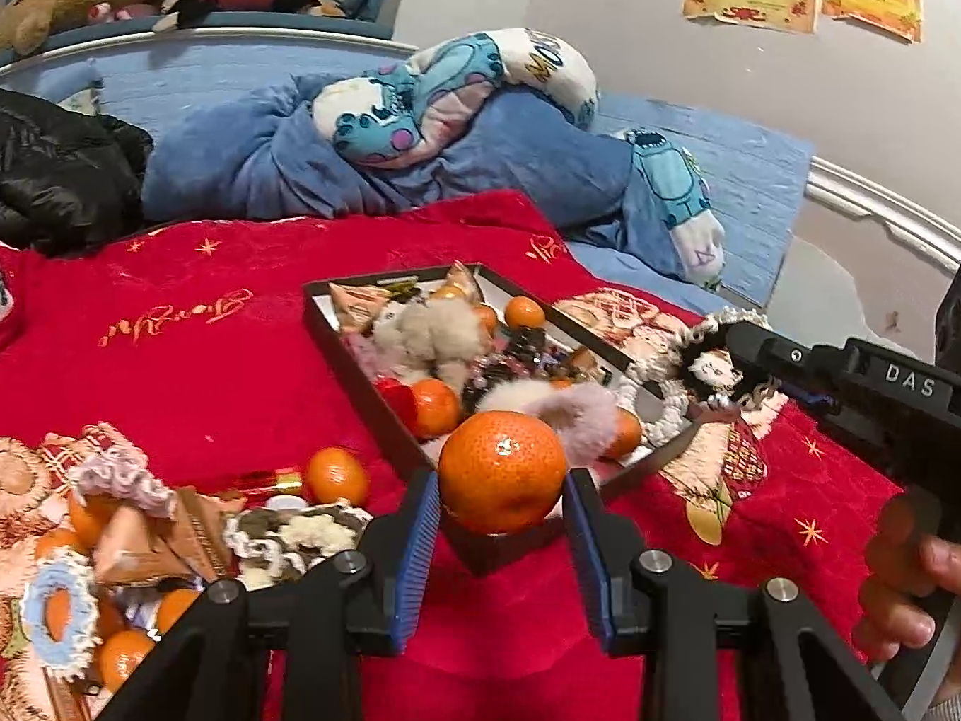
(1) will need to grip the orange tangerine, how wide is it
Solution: 3.6 cm
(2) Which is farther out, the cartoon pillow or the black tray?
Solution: The cartoon pillow
